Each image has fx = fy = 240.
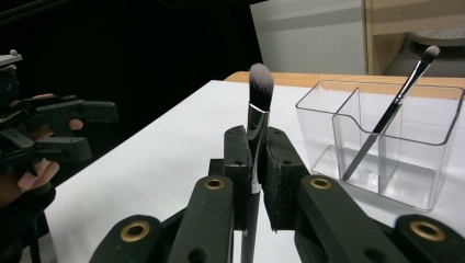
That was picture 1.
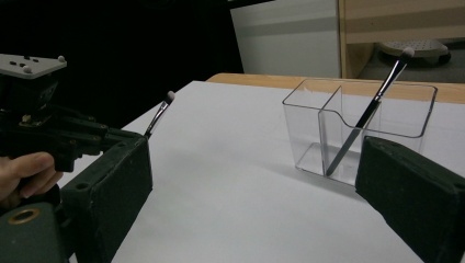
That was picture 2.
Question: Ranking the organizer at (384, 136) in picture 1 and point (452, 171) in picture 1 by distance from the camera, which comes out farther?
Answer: point (452, 171) in picture 1

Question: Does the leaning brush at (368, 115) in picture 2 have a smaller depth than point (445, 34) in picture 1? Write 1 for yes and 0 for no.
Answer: 1

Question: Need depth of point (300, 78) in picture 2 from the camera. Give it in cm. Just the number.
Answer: 57.1

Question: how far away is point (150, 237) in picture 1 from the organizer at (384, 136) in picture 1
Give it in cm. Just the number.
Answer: 21.2

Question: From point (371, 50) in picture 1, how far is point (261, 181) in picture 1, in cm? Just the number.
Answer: 154.8

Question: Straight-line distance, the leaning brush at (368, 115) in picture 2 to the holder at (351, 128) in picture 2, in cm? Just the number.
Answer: 3.6

